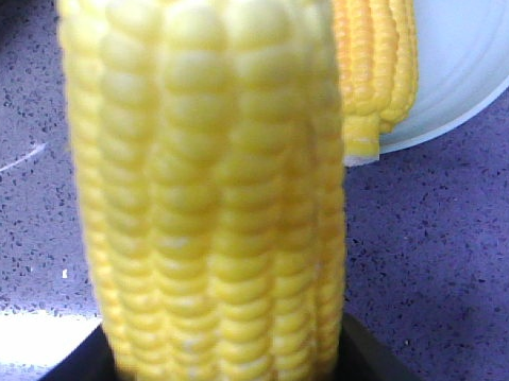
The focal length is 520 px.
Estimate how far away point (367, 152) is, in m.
0.208
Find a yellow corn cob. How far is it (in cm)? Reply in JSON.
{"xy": [203, 85], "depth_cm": 6.6}
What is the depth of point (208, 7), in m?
0.063
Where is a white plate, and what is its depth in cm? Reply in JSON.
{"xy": [481, 30], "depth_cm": 24.4}
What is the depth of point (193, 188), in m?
0.072
